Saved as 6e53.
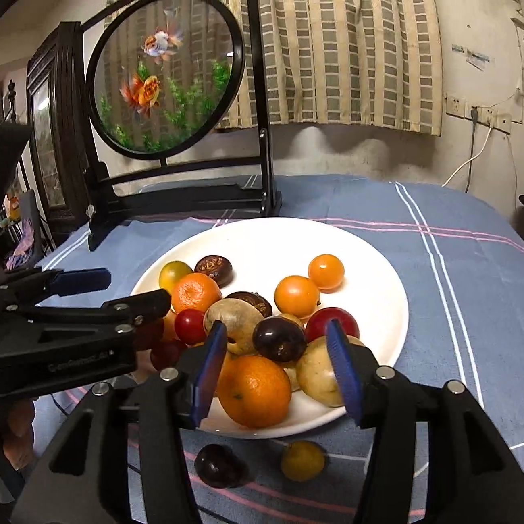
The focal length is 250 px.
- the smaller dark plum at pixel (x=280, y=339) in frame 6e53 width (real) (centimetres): 3.2
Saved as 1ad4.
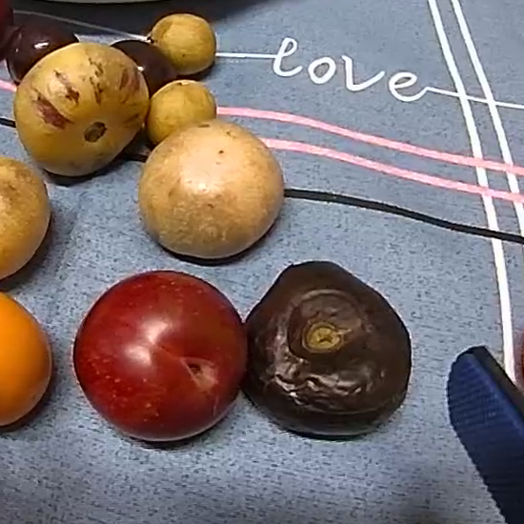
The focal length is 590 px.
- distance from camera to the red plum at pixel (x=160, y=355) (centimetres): 12.4
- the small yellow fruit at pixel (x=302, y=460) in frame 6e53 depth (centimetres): 10.9
